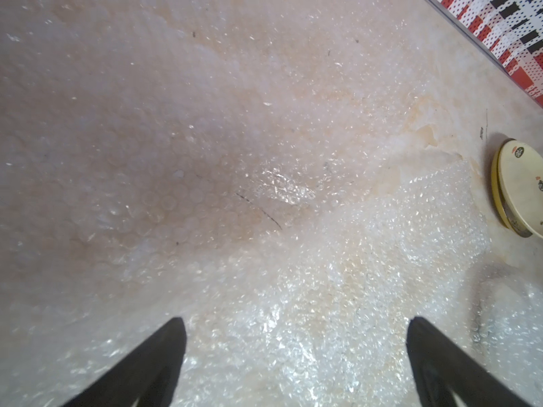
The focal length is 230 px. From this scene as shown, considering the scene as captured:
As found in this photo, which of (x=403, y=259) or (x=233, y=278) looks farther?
(x=403, y=259)

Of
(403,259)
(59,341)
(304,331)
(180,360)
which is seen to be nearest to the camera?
(180,360)

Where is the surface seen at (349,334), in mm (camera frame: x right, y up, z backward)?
(71, -112, -202)

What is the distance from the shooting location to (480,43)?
398 mm

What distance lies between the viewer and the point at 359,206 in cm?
22.2

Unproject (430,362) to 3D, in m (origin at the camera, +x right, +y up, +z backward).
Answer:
(0.055, -0.052, -0.074)

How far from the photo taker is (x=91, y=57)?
15.7cm

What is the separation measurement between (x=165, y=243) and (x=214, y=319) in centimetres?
6.0

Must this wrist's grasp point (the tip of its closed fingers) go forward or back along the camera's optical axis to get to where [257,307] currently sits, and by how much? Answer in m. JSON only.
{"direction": "forward", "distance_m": 0.082}

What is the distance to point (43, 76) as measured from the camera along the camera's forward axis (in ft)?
0.49

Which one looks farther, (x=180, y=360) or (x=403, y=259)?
(x=403, y=259)

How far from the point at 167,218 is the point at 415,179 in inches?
10.37

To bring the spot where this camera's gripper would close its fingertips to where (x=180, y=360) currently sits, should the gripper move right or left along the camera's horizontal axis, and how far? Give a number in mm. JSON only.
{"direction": "left", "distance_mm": 47}

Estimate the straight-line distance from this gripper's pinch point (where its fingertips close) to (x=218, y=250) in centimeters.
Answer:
9.2

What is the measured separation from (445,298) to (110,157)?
35.3cm

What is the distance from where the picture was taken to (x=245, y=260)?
177 millimetres

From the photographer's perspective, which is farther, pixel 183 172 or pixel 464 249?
pixel 464 249

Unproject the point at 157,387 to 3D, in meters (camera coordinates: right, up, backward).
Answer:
(-0.040, -0.061, -0.086)

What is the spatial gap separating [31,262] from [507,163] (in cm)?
56.6

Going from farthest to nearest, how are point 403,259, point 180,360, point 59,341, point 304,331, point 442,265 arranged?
point 442,265 → point 403,259 → point 304,331 → point 59,341 → point 180,360

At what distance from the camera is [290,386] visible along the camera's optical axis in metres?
0.18

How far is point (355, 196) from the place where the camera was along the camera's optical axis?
222 mm

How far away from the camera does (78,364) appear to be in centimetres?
13.9

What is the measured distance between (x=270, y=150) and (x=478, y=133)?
1.167ft

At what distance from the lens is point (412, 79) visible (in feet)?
0.91

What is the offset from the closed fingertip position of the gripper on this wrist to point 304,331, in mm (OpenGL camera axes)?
(18, -49, -92)

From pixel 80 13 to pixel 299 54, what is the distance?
0.16 meters
